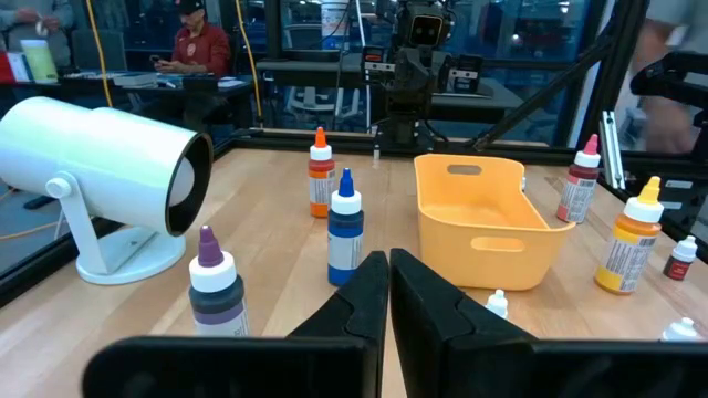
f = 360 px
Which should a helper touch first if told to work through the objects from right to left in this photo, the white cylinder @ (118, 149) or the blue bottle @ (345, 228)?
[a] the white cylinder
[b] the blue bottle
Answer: [b] the blue bottle
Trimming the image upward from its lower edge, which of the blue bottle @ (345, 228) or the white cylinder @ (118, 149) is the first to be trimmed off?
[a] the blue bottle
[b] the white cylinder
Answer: [a] the blue bottle
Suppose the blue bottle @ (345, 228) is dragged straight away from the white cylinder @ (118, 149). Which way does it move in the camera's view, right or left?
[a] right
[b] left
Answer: [a] right
